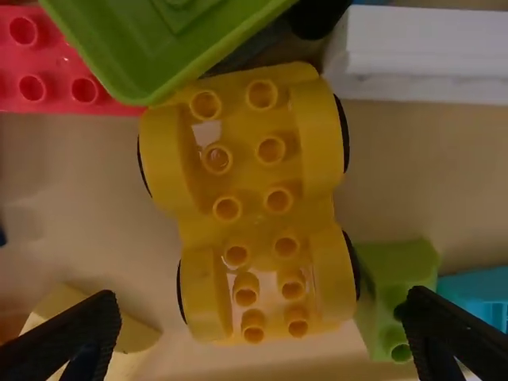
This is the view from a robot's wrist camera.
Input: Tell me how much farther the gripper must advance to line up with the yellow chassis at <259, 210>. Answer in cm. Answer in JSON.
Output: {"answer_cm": 1.5}
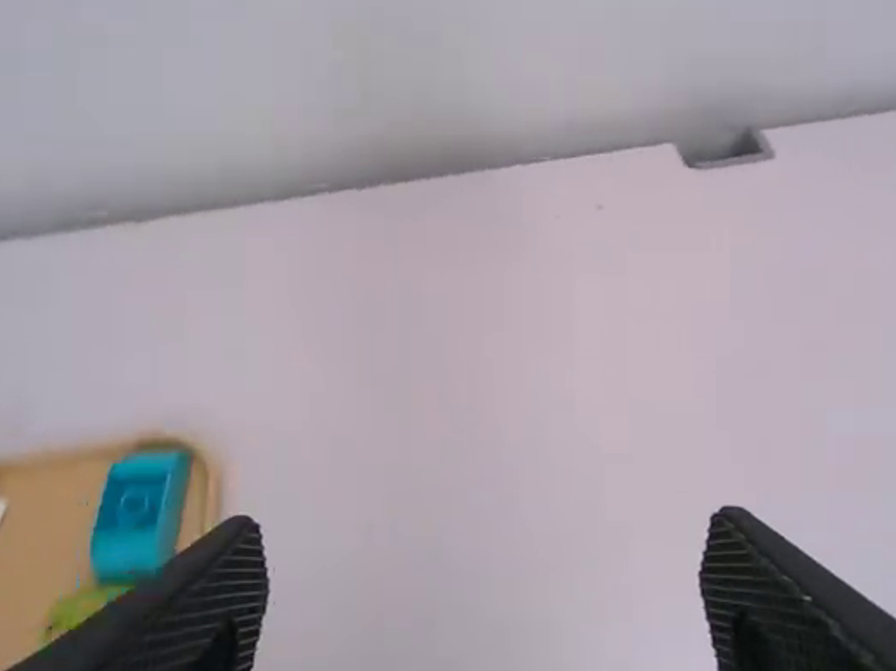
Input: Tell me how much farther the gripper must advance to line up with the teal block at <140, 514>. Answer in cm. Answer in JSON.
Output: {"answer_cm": 16.8}
